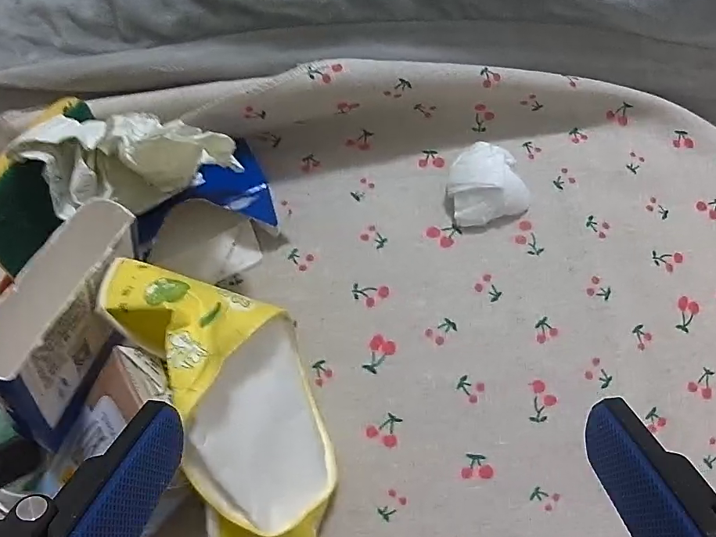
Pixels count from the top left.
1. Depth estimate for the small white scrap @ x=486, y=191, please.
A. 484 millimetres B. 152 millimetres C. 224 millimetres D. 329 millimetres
C.
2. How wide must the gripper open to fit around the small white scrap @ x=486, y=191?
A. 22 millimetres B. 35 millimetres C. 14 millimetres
B.
